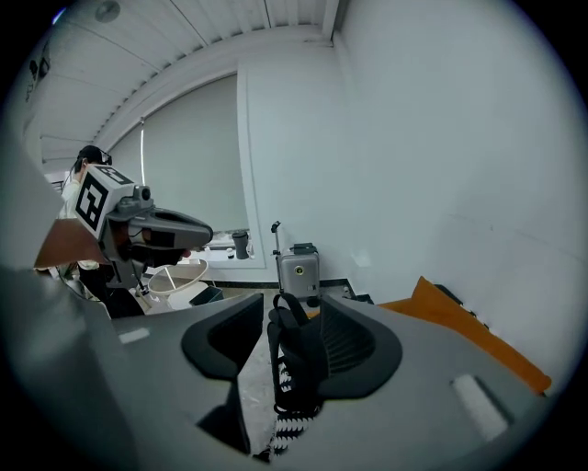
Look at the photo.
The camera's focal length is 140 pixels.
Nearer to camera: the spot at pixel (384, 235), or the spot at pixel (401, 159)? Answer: spot at pixel (401, 159)
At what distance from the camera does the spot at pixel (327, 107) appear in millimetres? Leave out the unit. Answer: 1025
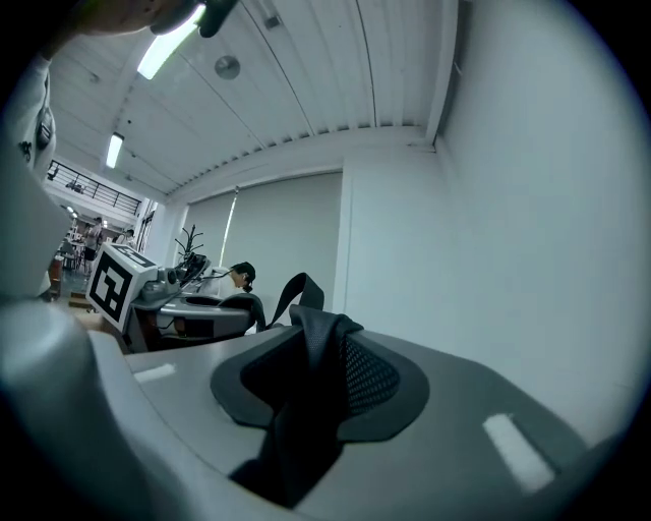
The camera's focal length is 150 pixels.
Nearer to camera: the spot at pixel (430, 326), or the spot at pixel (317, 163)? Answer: spot at pixel (430, 326)
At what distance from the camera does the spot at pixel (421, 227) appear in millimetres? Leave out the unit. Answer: 1268
